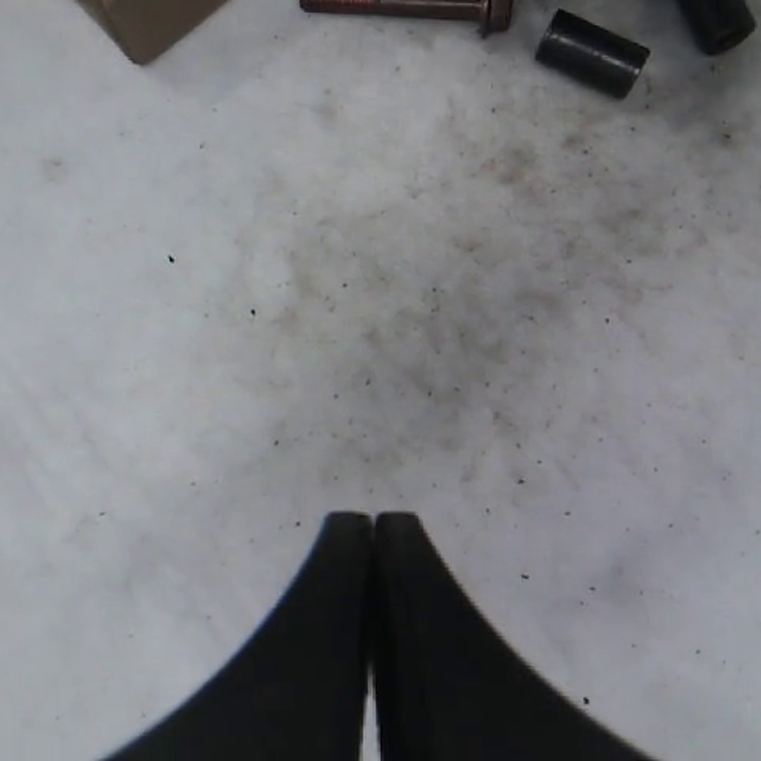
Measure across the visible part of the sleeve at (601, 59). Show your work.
Physical span ≈ 3.3 cm
Edge pixels: (546, 33), (638, 76)
Apparent span = √((638 - 546)² + (76 - 33)²) = 102 px
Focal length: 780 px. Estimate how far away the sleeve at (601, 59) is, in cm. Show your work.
Distance = focal length × physical span / apparent span = 780 × 3.3 / 102 = 25.2 cm
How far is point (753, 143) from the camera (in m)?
0.265
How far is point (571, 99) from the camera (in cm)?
27.1
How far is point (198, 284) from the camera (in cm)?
26.5
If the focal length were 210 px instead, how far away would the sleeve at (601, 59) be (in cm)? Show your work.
Distance = focal length × physical span / apparent span = 210 × 3.3 / 102 = 6.8 cm
